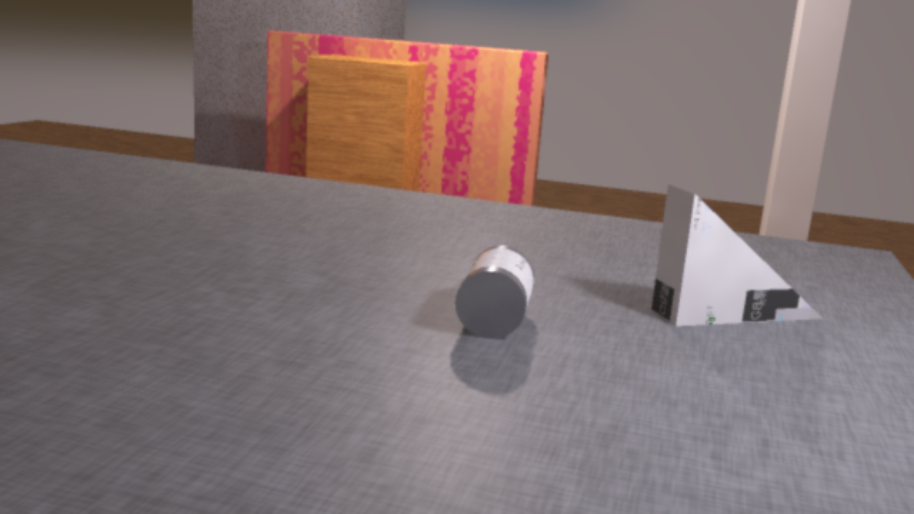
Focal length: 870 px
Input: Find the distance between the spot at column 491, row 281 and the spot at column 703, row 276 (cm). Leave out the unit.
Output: 21
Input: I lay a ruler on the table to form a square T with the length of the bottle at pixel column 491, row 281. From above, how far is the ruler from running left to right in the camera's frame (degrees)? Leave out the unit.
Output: 8
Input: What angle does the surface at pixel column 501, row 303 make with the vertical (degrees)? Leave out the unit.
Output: 0
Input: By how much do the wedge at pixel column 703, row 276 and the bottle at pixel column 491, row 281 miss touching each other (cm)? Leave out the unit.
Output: 12
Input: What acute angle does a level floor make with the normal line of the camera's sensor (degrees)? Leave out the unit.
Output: 15
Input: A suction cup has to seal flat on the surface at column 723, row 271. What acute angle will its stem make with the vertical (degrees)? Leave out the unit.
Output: 90
